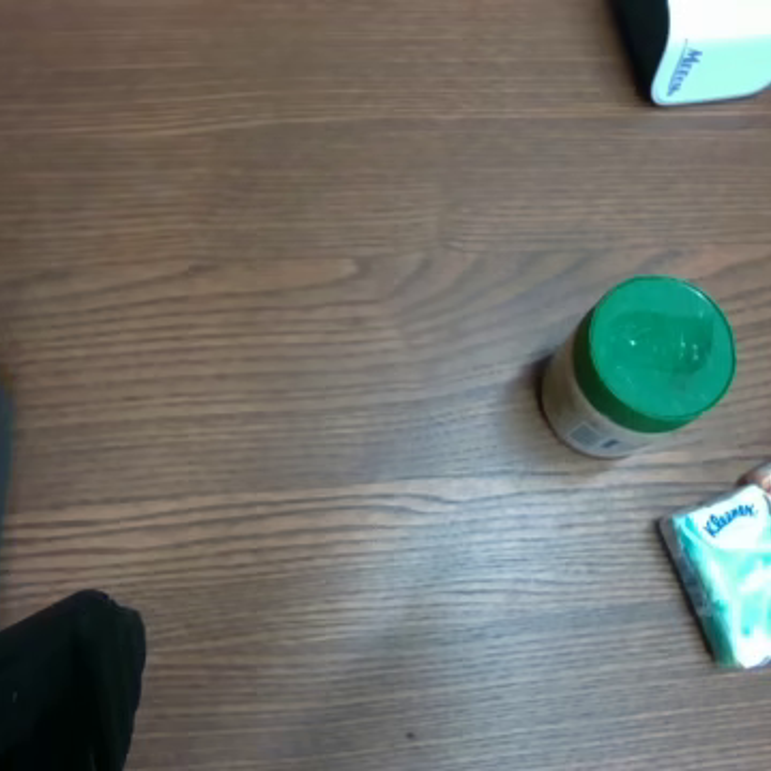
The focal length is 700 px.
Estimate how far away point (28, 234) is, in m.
0.357
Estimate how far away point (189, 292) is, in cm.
36.0
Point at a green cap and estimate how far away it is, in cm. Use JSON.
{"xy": [656, 335], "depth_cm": 29.3}
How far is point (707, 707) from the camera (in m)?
0.334
